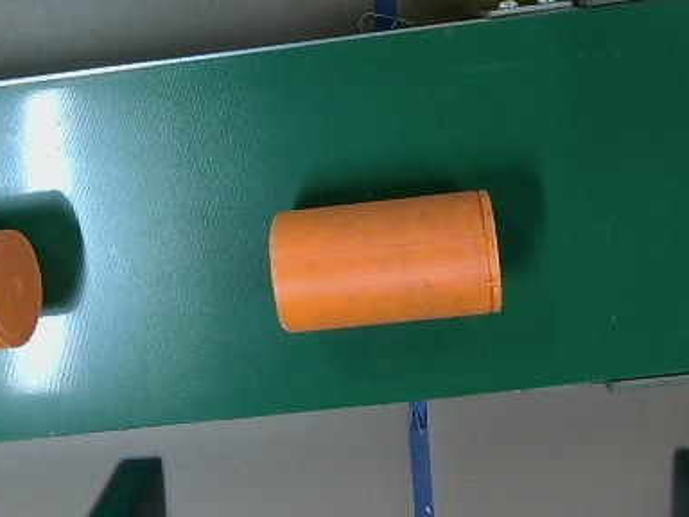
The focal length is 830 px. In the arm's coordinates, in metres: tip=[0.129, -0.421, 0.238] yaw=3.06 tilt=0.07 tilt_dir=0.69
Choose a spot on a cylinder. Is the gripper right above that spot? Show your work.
Cylinder: pixel (397, 261)
Where the gripper would land: (405, 281)
Gap right in the picture ≈ -0.003 m
Gap up in the picture ≈ 0.008 m
Picture right, in the arm's axes = (cos(yaw), sin(yaw)) = (cos(3.06), sin(3.06)) = (-0.997, 0.082)
Picture up, in the arm's axes = (-sin(yaw), cos(yaw)) = (-0.082, -0.997)
Move = gap right * picture right + gap up * picture up = -0.003 * (-0.997, 0.082) + 0.008 * (-0.082, -0.997) = (0.002, -0.008) m
Goal = tip + move = (0.129, -0.421) + (0.002, -0.008) = (0.131, -0.429) m
Distance to move = sqrt(0.002^2 + (-0.008)^2) = 0.008 m
Lined up (within 0.02 m)? 0.008 < 0.02, so yes
